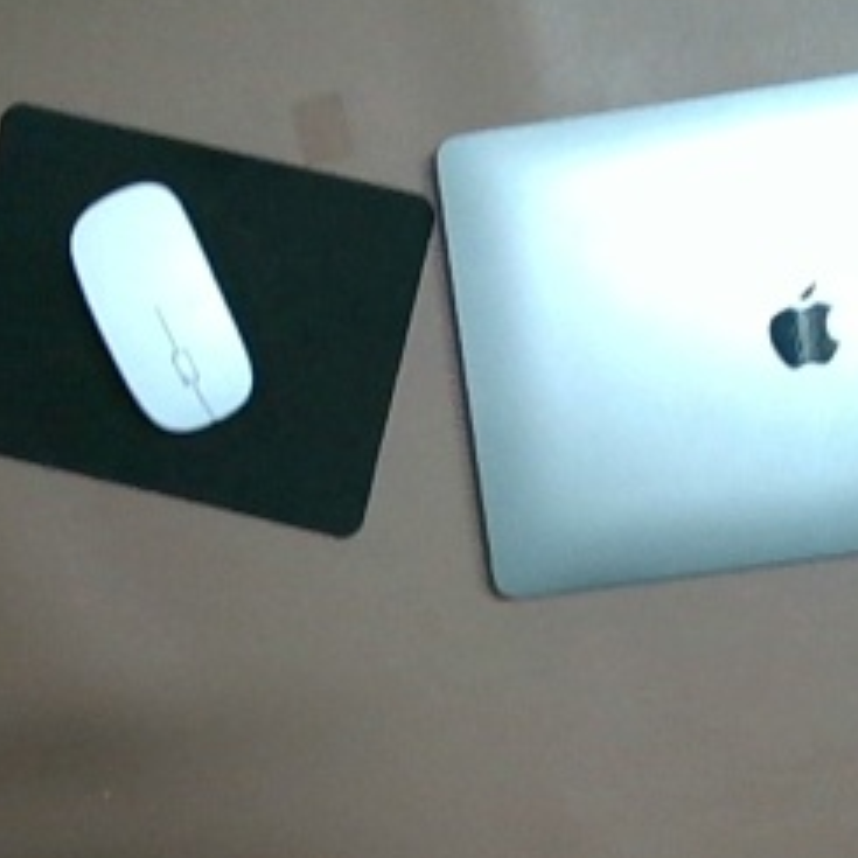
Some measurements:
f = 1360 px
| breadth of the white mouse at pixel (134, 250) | 5.5 cm |
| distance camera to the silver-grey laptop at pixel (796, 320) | 61.0 cm |
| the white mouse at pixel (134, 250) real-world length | 11.3 cm |
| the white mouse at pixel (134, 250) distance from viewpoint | 61.1 cm |
